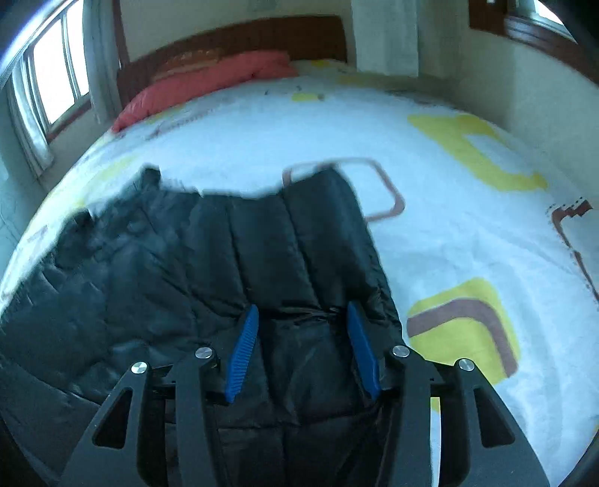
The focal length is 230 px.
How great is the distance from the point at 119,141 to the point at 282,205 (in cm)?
86.0

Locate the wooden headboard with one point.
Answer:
(239, 38)

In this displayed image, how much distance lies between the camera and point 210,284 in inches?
5.25

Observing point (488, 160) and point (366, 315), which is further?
point (488, 160)

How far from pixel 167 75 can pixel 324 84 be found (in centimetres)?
77.9

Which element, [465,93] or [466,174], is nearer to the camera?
[466,174]

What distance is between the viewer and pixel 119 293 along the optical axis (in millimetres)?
133

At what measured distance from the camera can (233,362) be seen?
0.073 metres

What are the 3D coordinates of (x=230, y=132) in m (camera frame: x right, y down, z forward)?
(-0.127, -0.215, 0.365)

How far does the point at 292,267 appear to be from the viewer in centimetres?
12.8

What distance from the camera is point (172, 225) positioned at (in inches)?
6.81

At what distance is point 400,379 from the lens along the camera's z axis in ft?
0.205

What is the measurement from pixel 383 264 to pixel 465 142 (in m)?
0.325

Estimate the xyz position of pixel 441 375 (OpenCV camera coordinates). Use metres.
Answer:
(0.051, 0.045, 0.063)

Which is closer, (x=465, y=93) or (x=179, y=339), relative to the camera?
(x=179, y=339)

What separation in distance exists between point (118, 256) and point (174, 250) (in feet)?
0.234

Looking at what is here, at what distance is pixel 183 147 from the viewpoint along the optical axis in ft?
1.195

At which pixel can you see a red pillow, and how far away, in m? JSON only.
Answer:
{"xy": [202, 82], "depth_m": 0.721}

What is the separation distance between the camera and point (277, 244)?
13.9cm
